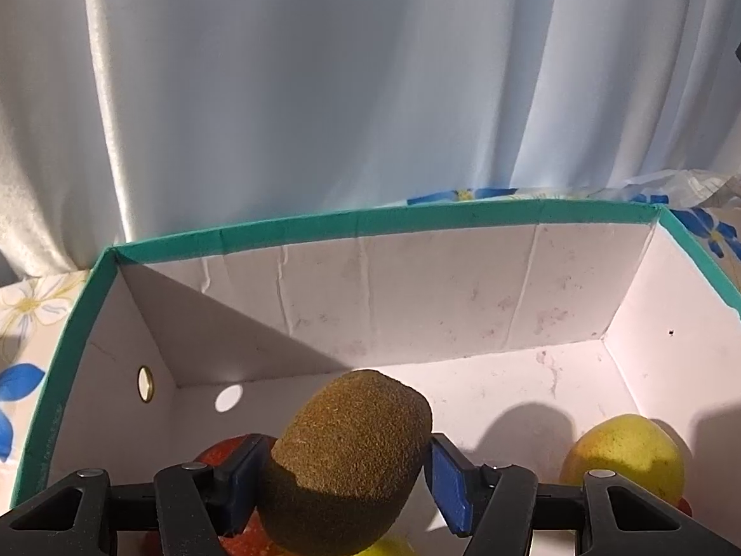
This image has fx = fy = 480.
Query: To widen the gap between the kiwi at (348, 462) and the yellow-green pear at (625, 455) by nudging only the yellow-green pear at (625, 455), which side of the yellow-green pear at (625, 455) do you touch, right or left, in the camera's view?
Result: left
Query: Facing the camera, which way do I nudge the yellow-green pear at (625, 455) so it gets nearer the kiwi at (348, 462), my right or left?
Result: right
